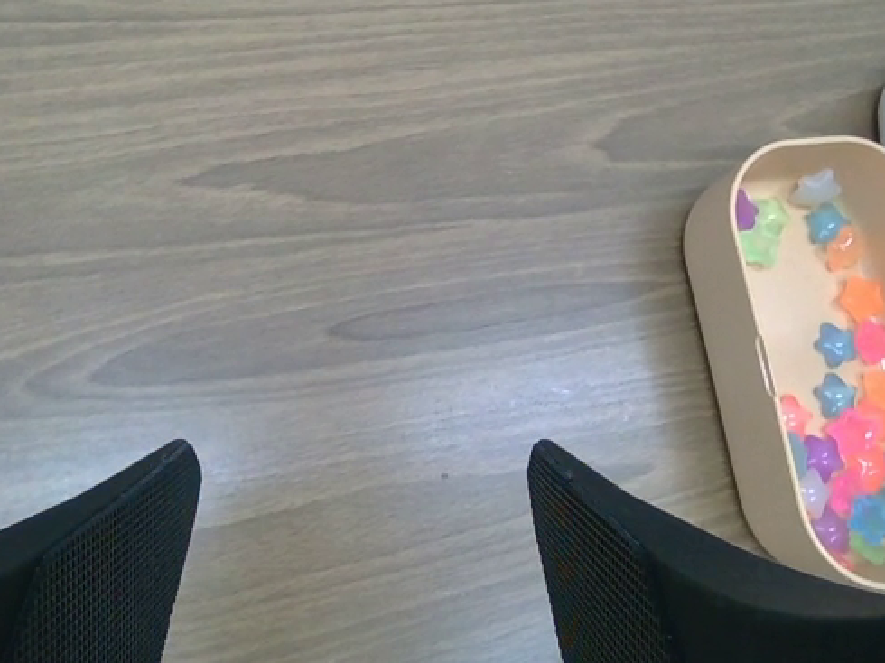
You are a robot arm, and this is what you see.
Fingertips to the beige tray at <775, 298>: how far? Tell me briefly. Looks like 26.5 cm.
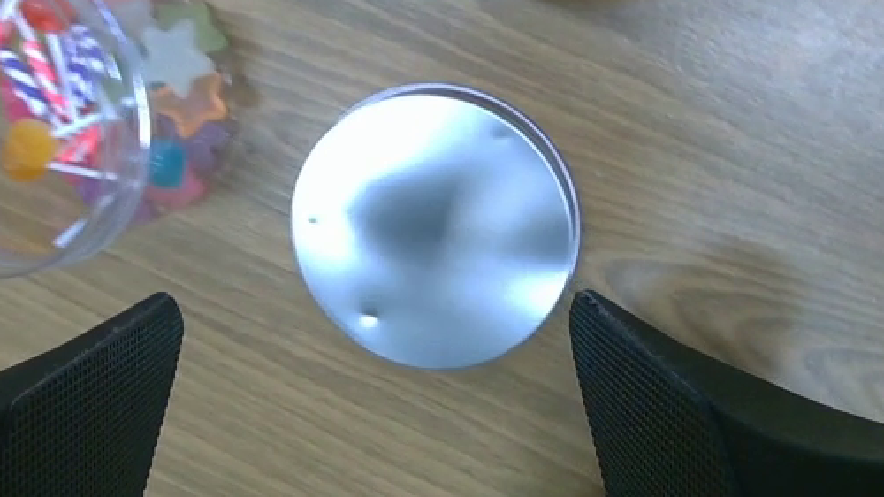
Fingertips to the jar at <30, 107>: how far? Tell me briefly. Looks like 12.3 cm.
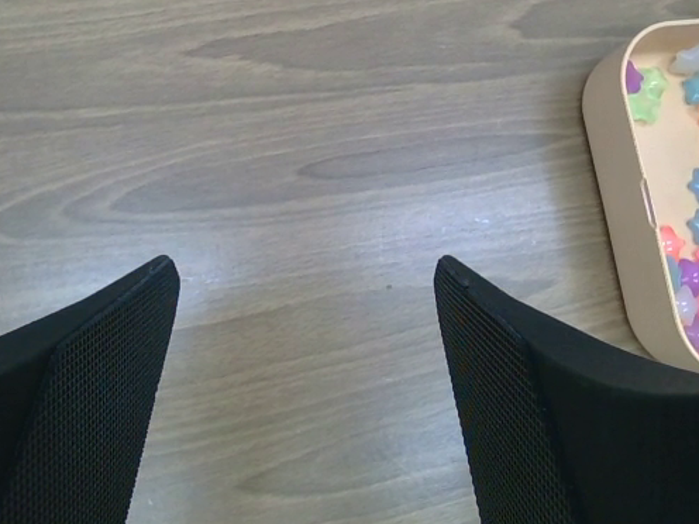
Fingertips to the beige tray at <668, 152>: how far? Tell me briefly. Looks like 27.3 cm.
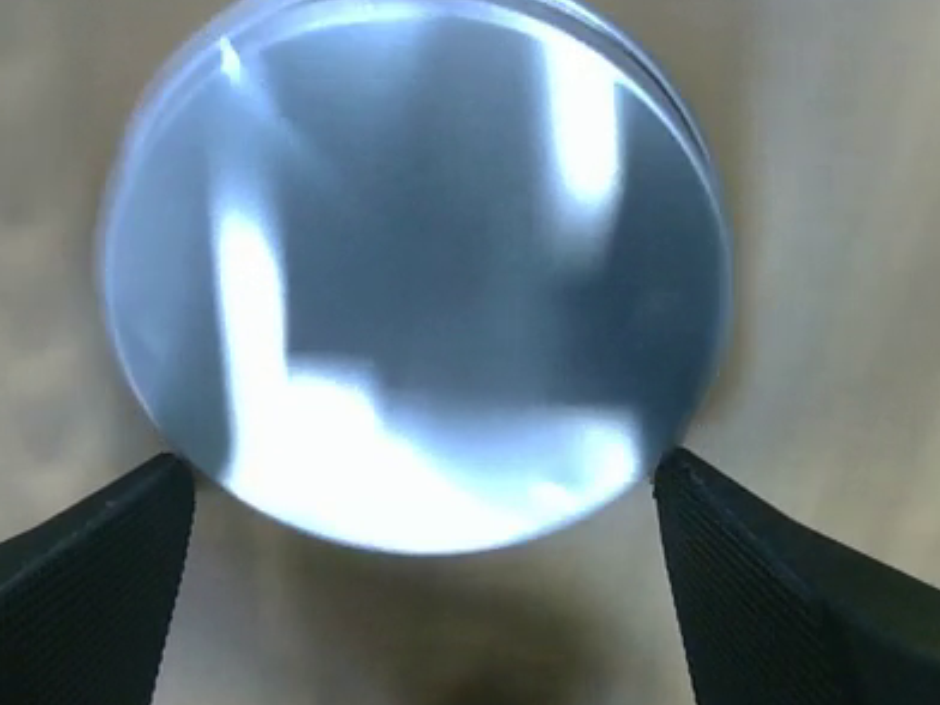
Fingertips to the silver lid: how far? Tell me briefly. Looks like 4.6 cm.
